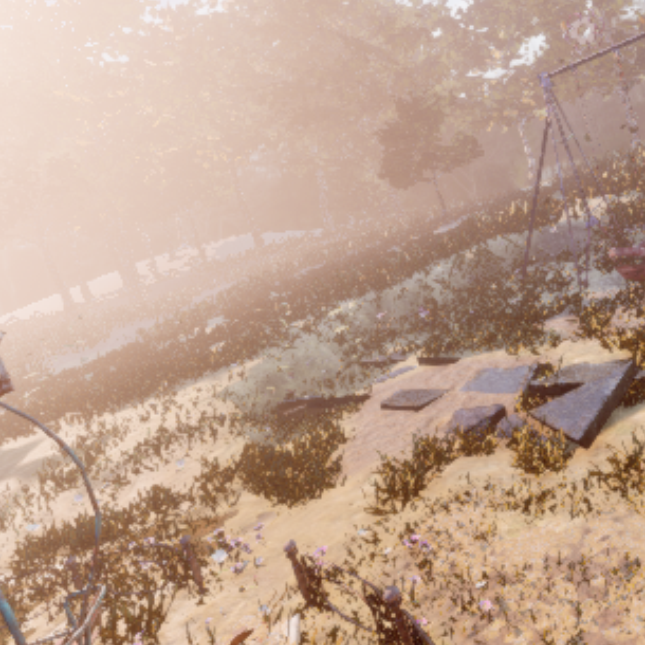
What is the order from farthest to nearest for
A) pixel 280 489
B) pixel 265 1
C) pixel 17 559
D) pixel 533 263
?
1. pixel 265 1
2. pixel 533 263
3. pixel 17 559
4. pixel 280 489

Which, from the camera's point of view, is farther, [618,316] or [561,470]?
[618,316]

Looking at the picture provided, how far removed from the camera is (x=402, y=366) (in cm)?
1790

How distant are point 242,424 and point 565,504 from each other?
28.7ft

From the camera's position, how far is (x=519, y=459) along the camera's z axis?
9611 mm

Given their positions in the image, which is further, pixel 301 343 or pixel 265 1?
pixel 265 1

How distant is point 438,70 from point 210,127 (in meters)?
29.9

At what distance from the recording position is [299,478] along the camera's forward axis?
11513 millimetres

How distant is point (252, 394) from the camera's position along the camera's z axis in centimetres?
1817

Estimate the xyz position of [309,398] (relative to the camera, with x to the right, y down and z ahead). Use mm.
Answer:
(-179, 1637, 16475)

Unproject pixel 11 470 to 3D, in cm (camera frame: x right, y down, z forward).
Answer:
(-789, 359, 1996)

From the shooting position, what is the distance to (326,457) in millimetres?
12617

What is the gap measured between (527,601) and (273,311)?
75.7 ft

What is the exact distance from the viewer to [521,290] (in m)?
21.1

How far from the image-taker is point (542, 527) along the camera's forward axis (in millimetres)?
7676

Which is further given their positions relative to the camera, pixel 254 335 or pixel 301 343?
pixel 254 335

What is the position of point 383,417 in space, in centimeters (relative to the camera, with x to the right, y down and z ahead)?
(137, 188, 1461)

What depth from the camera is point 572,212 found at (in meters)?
27.3

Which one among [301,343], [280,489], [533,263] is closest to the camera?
[280,489]

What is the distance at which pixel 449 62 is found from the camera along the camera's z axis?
58.8 m

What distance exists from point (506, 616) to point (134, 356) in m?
27.3

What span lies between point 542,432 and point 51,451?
14.2 metres

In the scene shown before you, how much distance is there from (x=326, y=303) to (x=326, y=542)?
1746cm
